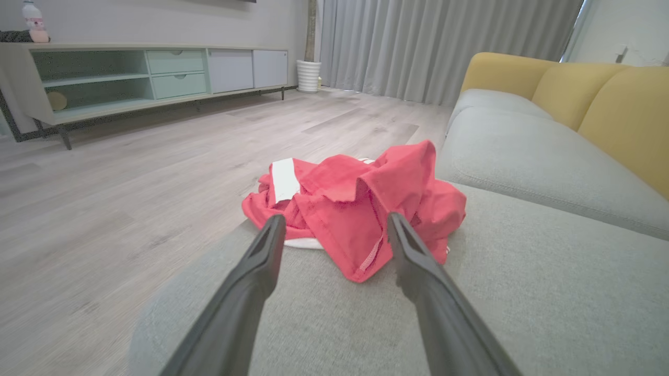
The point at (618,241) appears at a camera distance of 34 cm.
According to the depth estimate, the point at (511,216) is 37 cm from the camera.
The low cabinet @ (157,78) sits 157 cm from the camera.
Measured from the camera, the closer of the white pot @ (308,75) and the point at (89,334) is the point at (89,334).
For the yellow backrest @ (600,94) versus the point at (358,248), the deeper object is the yellow backrest @ (600,94).
